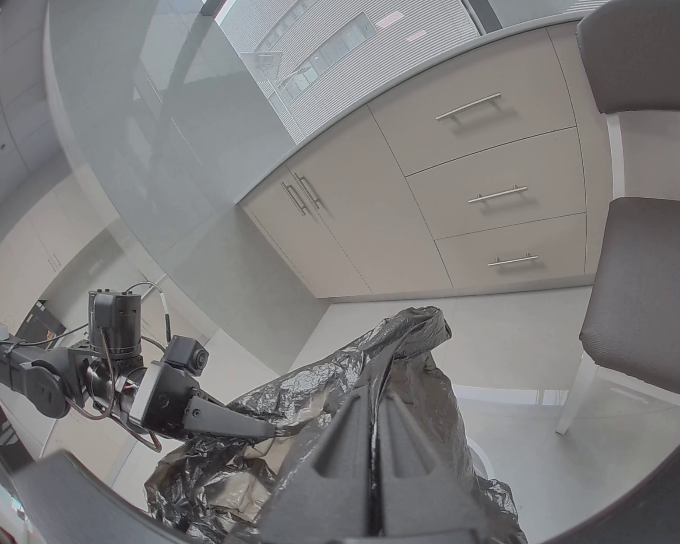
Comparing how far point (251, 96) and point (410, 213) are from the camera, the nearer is point (410, 213).
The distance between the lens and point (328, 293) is 121.3 centimetres.
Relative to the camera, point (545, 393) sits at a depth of 40.6 centimetres.
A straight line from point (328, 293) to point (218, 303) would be 54.5 centimetres long.
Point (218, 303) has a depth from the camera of 93.6 centimetres.
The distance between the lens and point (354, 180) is 67.0 centimetres.
